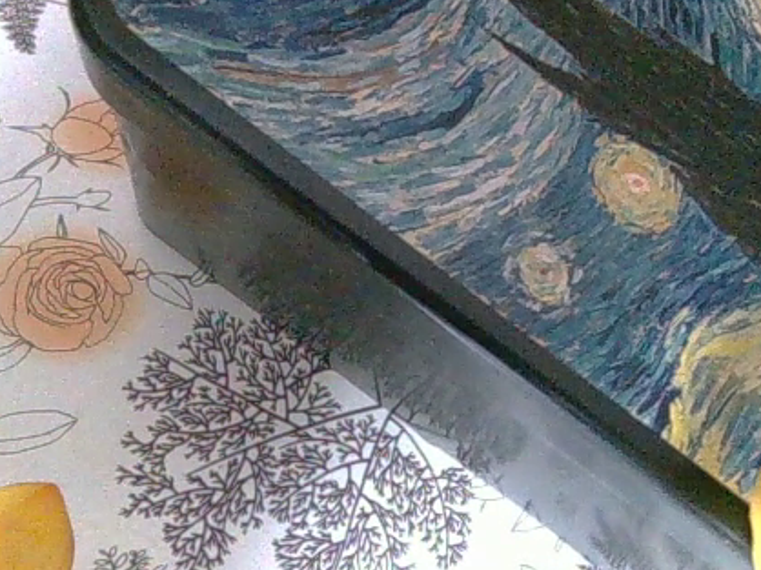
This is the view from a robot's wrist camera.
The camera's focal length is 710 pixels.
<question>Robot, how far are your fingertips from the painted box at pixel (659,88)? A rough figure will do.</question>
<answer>roughly 7 cm</answer>
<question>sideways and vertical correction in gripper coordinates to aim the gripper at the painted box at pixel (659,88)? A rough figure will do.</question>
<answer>right 4 cm / up 5 cm</answer>
